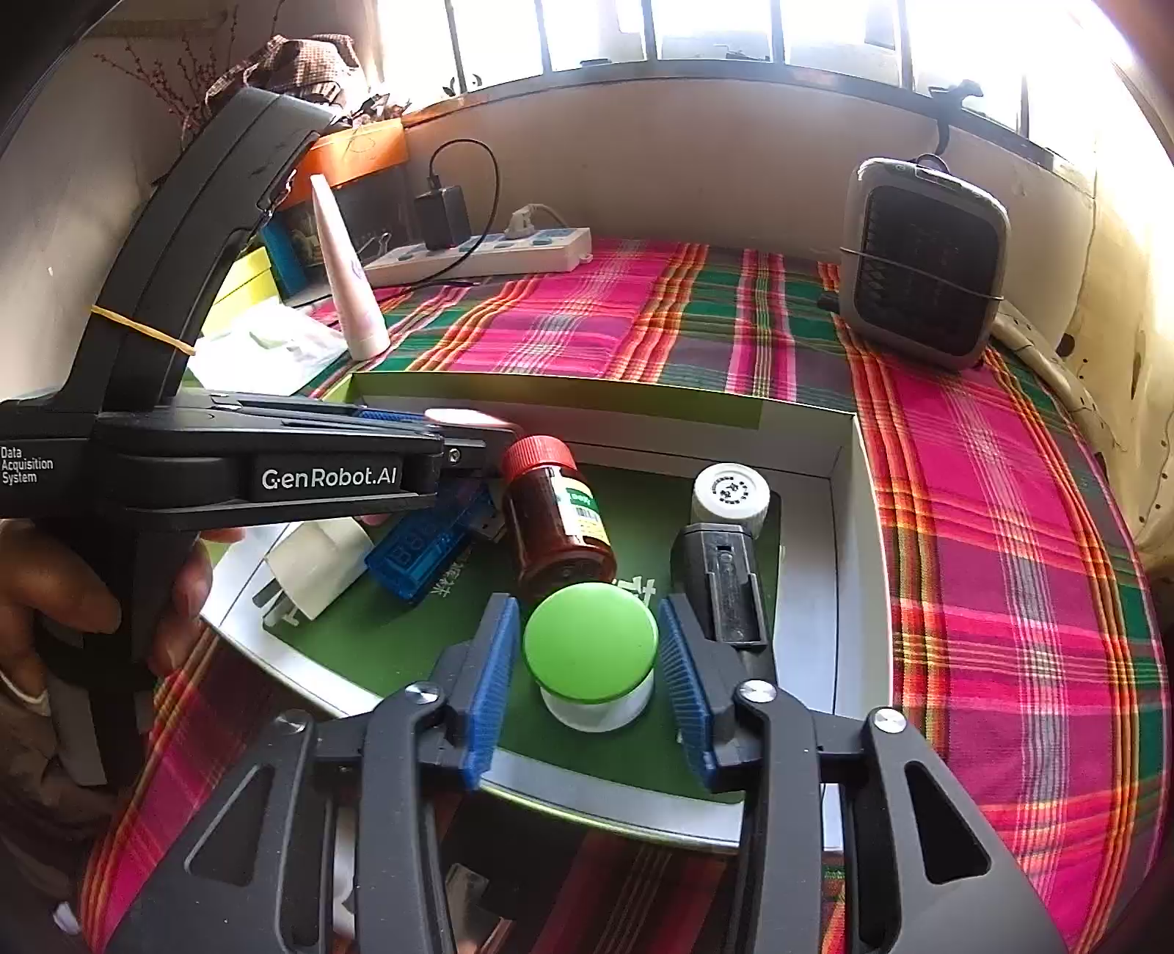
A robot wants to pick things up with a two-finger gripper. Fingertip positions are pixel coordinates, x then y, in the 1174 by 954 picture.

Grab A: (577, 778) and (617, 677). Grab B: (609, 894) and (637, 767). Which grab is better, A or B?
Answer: B

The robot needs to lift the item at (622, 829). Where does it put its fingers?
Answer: [[597, 871], [624, 784]]

